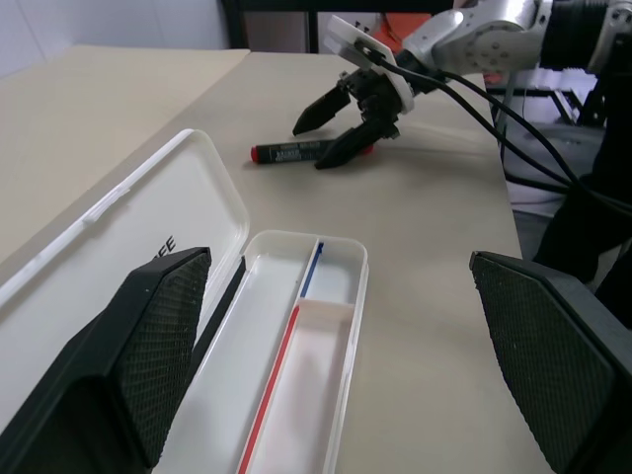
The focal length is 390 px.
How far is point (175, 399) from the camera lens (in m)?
0.077

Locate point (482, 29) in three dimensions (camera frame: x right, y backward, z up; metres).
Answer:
(0.140, -0.323, 0.177)

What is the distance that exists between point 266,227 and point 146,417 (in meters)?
0.273

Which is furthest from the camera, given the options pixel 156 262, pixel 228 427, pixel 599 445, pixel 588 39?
pixel 588 39

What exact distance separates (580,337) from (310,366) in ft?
0.612

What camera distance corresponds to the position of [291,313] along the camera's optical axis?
25.5cm

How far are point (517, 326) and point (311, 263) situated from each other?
0.209 meters

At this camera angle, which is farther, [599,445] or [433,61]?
[433,61]

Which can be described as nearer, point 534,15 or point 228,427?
point 228,427

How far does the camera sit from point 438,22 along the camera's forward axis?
36.0 cm

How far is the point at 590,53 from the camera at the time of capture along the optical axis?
0.311 metres

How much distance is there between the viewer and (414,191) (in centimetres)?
37.1

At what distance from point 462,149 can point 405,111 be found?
10.1 centimetres

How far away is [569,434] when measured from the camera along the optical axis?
65 millimetres

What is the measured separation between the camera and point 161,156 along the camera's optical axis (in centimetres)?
20.9

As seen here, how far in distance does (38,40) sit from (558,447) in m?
0.917

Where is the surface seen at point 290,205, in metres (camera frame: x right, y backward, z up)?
(-0.023, -0.358, 0.030)

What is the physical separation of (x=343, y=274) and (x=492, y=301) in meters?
0.196

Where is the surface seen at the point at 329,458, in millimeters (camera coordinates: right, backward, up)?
(7, -195, -112)

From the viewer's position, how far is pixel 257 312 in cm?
26.1

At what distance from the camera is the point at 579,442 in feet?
0.205

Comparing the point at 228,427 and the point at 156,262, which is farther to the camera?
the point at 228,427

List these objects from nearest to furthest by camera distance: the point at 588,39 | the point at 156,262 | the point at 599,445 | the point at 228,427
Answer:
1. the point at 599,445
2. the point at 156,262
3. the point at 228,427
4. the point at 588,39
